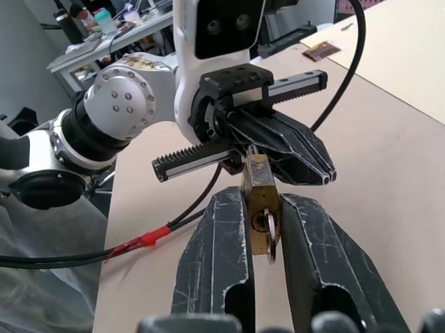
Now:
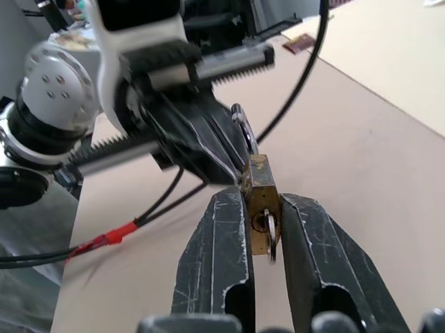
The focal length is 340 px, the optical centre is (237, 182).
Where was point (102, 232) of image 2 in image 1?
[137, 235]
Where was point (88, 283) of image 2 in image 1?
[124, 284]
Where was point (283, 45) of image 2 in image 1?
[303, 53]
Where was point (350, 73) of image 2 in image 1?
[373, 80]
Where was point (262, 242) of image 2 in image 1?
on the gripper
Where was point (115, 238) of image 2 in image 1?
[150, 240]
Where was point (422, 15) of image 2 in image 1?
[442, 21]
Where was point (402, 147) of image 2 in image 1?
[430, 151]
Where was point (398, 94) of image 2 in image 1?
[423, 100]
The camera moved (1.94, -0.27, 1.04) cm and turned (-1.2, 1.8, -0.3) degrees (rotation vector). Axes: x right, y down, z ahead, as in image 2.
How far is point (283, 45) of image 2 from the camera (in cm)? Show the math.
Match in image 1: (303, 53)
Lens distortion: small
Corrected for the turn = (303, 53) rotated by (1.2, -1.8, 0.3) degrees = (293, 46)
Disparity in x = 293 − 283 = 10 px
Pixels from centre = 293 − 237 = 56 px
Depth = (focal length × move right − pixels from centre × move ahead) ÷ disparity = (340 × 1.94 − 56 × 1.04) ÷ 10 = (659.6 − 58.24) ÷ 10 = 601.36 ÷ 10 = 60.1 cm
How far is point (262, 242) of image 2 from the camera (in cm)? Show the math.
Match in image 1: it moves with the camera, so can't triangulate
Depth by eye ≈ 10.3 cm
